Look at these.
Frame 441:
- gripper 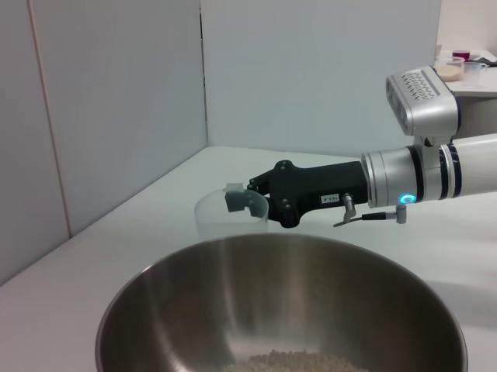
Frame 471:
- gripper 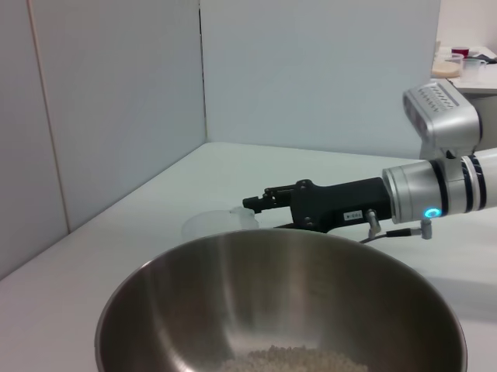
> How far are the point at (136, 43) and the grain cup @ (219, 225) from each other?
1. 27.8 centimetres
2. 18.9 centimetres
1
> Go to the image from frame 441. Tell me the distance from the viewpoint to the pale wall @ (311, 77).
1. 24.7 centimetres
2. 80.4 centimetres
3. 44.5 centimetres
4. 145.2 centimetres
2
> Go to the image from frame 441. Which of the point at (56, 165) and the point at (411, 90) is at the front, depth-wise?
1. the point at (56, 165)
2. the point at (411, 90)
2
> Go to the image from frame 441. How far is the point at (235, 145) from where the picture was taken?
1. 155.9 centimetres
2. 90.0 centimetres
2
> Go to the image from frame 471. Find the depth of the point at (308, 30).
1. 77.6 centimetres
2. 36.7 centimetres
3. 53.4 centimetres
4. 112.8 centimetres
1
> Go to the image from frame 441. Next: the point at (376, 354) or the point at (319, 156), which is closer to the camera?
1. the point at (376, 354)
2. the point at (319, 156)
1
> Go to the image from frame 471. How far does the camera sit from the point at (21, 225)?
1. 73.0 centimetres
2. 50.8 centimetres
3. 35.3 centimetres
2
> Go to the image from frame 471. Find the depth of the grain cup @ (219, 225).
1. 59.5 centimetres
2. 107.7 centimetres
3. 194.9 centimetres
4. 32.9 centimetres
1
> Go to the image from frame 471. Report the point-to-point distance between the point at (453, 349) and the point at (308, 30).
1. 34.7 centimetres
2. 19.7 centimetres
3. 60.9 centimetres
3
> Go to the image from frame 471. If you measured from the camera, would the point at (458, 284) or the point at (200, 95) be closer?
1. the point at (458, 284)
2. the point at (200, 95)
1
